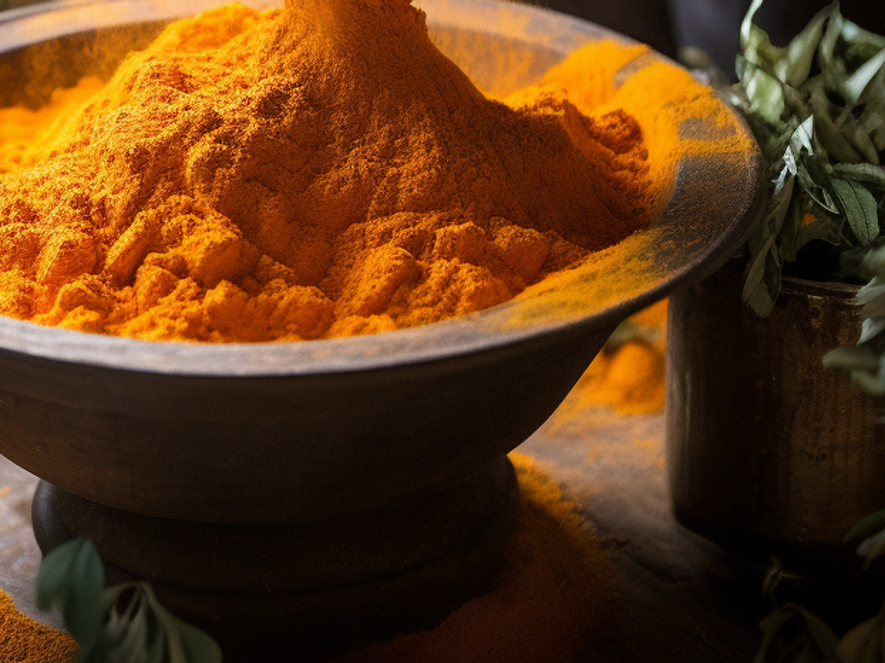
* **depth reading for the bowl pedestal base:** 789 mm
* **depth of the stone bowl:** 709 mm
